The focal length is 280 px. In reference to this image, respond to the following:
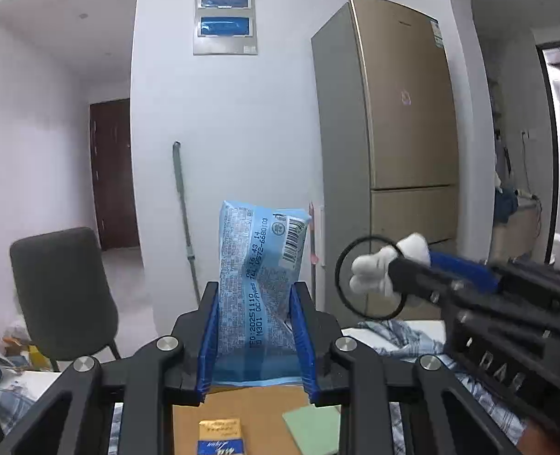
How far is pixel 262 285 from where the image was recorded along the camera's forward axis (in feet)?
0.342

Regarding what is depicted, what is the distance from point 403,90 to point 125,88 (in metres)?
3.670

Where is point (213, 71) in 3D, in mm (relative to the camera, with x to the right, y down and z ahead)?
(-313, -756, 1198)

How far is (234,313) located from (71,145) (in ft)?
12.032

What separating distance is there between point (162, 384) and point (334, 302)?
148.7cm

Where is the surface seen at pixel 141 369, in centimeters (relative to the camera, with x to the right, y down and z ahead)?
(-3.8, 4.0, 6.5)

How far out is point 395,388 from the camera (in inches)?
2.64

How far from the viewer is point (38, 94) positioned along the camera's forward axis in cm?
169.2

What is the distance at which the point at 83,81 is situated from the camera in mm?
2759

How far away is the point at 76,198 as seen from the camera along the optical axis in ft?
9.160

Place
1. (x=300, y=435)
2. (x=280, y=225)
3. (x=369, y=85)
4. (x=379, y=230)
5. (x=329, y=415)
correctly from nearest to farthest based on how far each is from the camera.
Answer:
(x=280, y=225) < (x=300, y=435) < (x=329, y=415) < (x=369, y=85) < (x=379, y=230)

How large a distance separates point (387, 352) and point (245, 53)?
4.548 ft

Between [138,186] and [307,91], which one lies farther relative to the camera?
[307,91]

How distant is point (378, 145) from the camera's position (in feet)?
3.159

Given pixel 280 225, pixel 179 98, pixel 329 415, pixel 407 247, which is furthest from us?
pixel 179 98

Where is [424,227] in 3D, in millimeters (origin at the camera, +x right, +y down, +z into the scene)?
(614, 3, 1093)

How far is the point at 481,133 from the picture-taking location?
1.218 meters

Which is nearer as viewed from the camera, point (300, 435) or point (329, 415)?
point (300, 435)

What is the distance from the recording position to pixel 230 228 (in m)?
0.115

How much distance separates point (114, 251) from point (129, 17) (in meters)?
3.158

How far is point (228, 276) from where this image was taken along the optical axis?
0.343 ft

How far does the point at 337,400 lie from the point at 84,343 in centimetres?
116.8

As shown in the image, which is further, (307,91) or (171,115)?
(307,91)
